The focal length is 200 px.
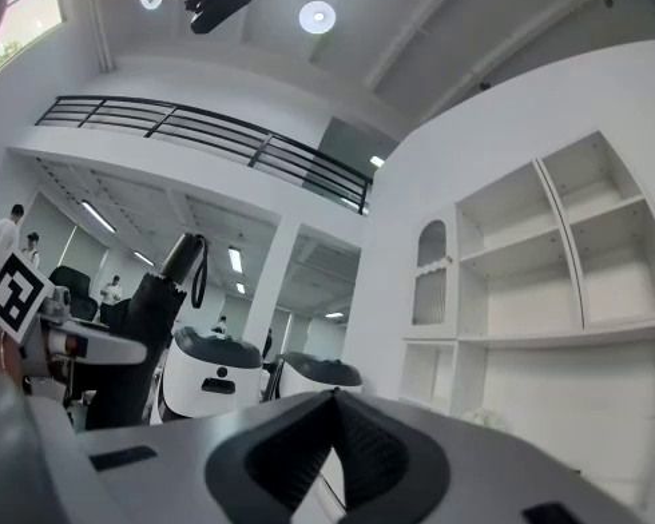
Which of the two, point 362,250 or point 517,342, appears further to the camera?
point 362,250

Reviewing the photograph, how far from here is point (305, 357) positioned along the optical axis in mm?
1173

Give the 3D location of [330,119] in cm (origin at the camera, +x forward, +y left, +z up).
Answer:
(359.4, -3.9, 279.9)

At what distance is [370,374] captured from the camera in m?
1.345

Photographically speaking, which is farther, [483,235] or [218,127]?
[218,127]

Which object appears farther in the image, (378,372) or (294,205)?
(294,205)

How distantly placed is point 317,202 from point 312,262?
4.988ft

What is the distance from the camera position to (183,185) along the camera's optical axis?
1.918 meters

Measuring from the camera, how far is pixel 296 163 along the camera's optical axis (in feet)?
8.938

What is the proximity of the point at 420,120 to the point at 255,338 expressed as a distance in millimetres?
5261

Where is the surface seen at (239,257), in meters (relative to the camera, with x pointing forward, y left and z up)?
(3.287, 1.483, 0.102)

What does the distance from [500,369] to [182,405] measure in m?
1.415

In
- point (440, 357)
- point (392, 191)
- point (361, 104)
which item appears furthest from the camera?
point (361, 104)

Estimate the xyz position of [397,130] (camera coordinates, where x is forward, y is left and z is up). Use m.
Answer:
(3.808, -1.433, 2.830)

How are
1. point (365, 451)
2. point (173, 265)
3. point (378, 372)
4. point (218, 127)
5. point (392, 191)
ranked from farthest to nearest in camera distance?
point (218, 127) → point (392, 191) → point (378, 372) → point (173, 265) → point (365, 451)

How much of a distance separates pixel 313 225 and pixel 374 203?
912mm

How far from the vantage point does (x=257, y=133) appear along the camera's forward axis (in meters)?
2.712

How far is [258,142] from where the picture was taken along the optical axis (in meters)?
2.654

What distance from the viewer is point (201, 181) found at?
76.10 inches

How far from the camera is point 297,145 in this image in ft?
9.297

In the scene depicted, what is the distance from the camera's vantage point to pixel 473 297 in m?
0.703

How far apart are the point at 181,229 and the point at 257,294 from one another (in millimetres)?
2802

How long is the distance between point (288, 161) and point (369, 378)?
278.6 centimetres
